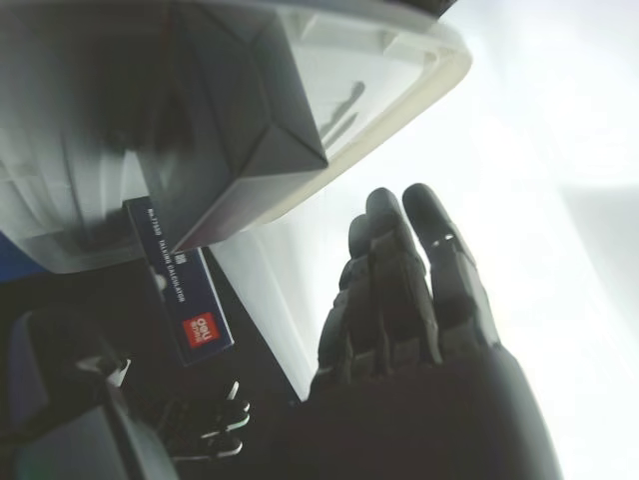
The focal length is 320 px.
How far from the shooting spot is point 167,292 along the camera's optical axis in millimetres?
236

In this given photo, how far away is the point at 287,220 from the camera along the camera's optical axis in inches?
16.90

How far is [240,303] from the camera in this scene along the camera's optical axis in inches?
18.72

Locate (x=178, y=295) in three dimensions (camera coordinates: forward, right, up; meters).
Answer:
(0.239, -0.124, -0.039)

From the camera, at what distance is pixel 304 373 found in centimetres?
48.5

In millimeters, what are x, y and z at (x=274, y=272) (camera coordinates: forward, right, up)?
(468, -98, -42)

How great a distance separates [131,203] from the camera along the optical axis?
0.23m

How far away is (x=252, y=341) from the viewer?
1.548 feet

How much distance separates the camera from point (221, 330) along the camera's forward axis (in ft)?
0.83

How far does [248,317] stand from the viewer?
1.569ft

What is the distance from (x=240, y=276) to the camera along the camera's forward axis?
1.552 ft
